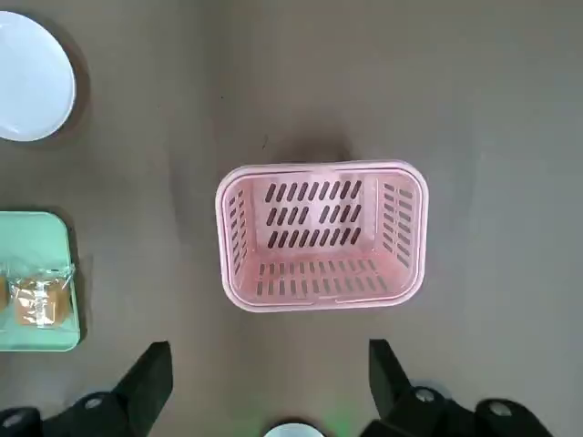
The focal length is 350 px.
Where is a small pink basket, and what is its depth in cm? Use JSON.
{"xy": [319, 236], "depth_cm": 62.1}
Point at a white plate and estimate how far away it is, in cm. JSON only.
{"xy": [37, 76], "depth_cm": 54.4}
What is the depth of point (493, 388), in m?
0.702
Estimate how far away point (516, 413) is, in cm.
8.9
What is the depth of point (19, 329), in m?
0.650
